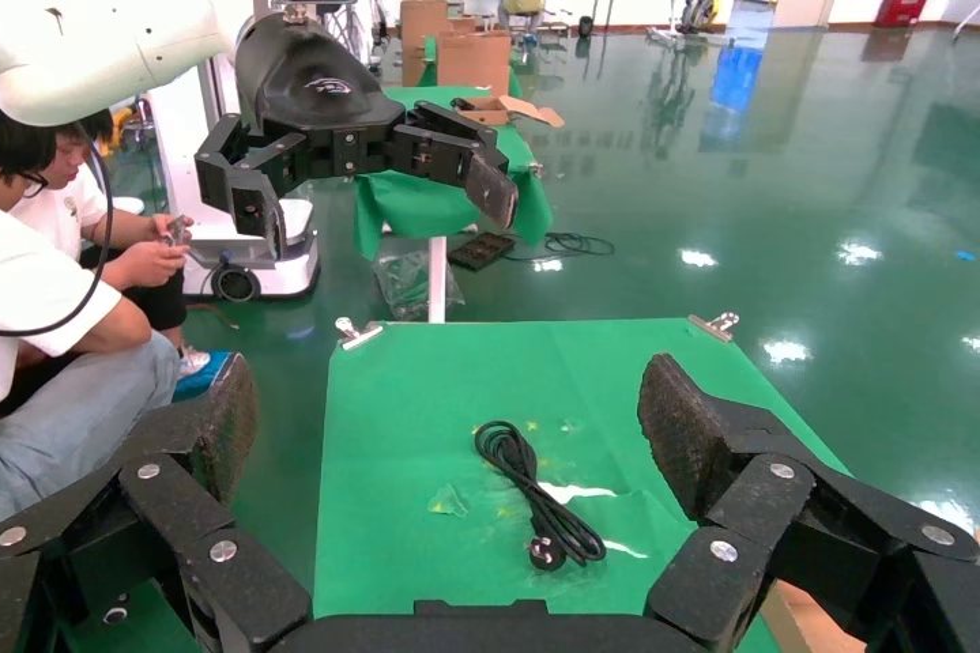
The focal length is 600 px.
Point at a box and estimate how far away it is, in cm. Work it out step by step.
Position in the image: (472, 53)
Edge pixels: (437, 63), (509, 63)
Size in pixels = 509 - 437 = 72 px
Real size ~ 29.6 cm
Depth = focal length * real size / size in pixels = 600 * 29.6 / 72 = 246.7 cm
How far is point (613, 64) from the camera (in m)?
4.760
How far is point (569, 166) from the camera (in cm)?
349.5
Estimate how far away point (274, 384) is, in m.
2.136
